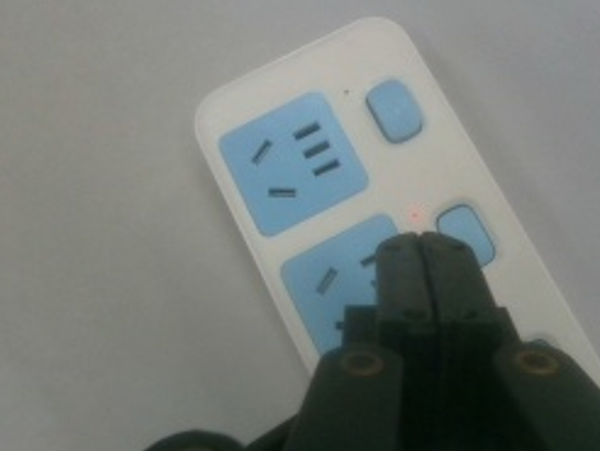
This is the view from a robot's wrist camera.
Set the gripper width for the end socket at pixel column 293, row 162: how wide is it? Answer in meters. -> 0.034 meters
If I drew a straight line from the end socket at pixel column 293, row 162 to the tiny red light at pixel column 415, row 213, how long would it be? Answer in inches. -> 1.5 inches
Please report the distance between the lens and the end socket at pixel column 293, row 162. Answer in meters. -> 0.153 meters
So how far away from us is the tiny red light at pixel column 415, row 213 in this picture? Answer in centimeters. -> 14.9 centimeters
